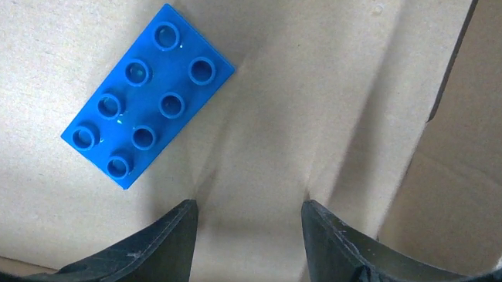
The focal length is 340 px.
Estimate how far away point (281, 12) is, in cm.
12.7
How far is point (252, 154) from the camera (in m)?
0.144
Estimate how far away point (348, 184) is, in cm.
14.7
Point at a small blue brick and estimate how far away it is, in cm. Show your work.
Location: (171, 71)
Endpoints: (88, 160), (201, 36)
Size in the image = √((201 - 88)² + (160 - 36)²) = 168 px
True size ≈ 6.7 cm
Distance = focal length × true size / size in the image = 340 × 6.7 / 168 = 13.6 cm
